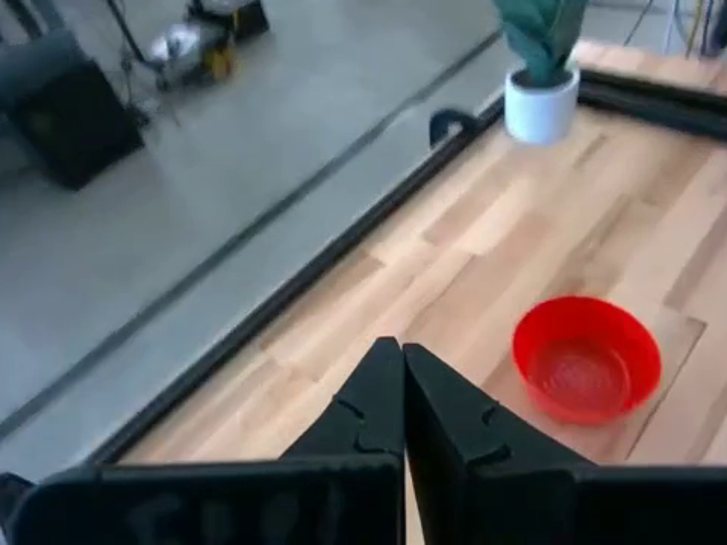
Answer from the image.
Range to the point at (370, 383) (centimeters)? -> 8
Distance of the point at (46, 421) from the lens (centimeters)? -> 156
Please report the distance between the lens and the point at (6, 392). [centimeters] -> 168
